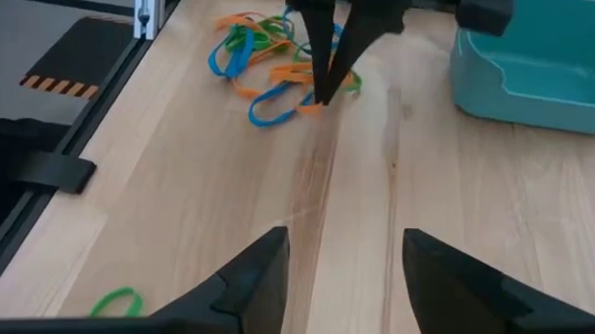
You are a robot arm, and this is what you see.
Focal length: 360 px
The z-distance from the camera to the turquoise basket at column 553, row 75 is 32.9 centimeters.
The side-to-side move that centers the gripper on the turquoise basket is 20.9 centimeters to the right.
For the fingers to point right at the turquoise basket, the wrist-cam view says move up.
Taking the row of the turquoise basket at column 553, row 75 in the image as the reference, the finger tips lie below it.
